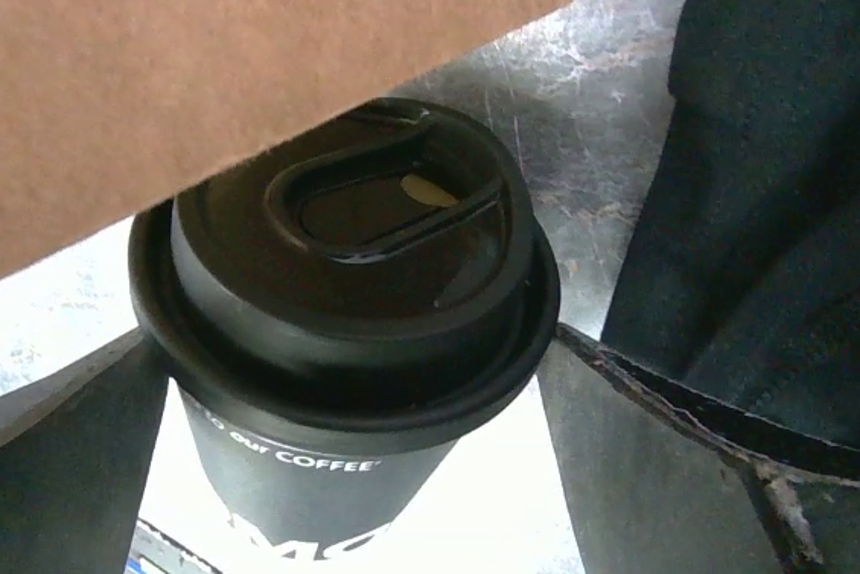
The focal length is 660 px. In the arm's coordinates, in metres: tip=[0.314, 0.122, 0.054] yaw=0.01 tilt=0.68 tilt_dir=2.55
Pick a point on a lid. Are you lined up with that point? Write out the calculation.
Lid: at (353, 244)
Spot straight below the gripper: (350, 336)
Gap right in the picture ≈ 0.009 m
Gap up in the picture ≈ 0.032 m
Picture right, in the arm's axes = (cos(yaw), sin(yaw)) = (cos(0.01), sin(0.01)) = (1.000, 0.010)
Picture up, in the arm's axes = (-sin(yaw), cos(yaw)) = (-0.010, 1.000)
Move = gap right * picture right + gap up * picture up = 0.009 * (1.000, 0.010) + 0.032 * (-0.010, 1.000) = (0.009, 0.032) m
Goal = tip + move = (0.314, 0.122) + (0.009, 0.032) = (0.323, 0.154) m
Distance to move = sqrt(0.009^2 + 0.032^2) = 0.033 m
Lined up (within 0.02 m)? 0.033 >= 0.02, so no
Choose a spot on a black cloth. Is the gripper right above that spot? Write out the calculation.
Black cloth: at (810, 287)
Spot straight below the gripper: (350, 336)
Gap right in the picture ≈ 0.080 m
Gap up in the picture ≈ 0.027 m
Picture right, in the arm's axes = (cos(yaw), sin(yaw)) = (cos(0.01), sin(0.01)) = (1.000, 0.010)
Picture up, in the arm's axes = (-sin(yaw), cos(yaw)) = (-0.010, 1.000)
Move = gap right * picture right + gap up * picture up = 0.080 * (1.000, 0.010) + 0.027 * (-0.010, 1.000) = (0.080, 0.028) m
Goal = tip + move = (0.314, 0.122) + (0.080, 0.028) = (0.394, 0.150) m
Distance to move = sqrt(0.080^2 + 0.028^2) = 0.085 m
Lined up (within 0.02 m)? 0.085 >= 0.02, so no
